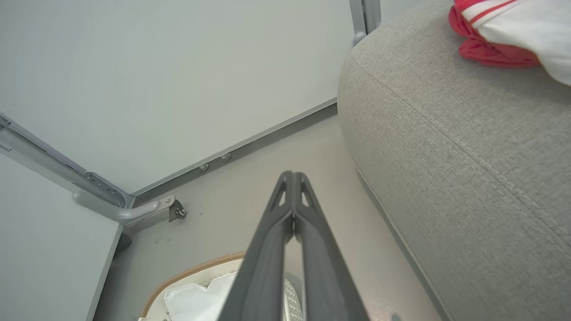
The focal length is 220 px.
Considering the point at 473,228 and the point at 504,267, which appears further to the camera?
the point at 473,228

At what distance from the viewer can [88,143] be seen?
2.146 ft

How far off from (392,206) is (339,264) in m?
0.284

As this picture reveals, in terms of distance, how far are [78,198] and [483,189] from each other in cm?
88.6

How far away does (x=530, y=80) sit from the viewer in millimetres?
163

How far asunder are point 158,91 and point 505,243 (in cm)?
71.9

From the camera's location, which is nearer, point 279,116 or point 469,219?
point 469,219

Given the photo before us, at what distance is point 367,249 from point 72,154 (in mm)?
896

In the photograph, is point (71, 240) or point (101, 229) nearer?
point (71, 240)

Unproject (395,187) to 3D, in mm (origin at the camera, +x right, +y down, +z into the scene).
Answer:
(137, 35, 271)

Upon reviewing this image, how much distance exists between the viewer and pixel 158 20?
489 mm

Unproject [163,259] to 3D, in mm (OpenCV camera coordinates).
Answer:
(-375, 310, 665)

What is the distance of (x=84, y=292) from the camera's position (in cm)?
54.5

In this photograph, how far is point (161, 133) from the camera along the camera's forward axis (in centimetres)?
68.2

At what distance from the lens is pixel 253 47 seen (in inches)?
22.47

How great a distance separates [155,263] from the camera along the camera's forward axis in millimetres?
671

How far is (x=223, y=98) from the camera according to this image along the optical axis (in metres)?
0.648

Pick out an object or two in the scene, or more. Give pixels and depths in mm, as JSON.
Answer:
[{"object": "seat", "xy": [468, 142], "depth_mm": 178}]
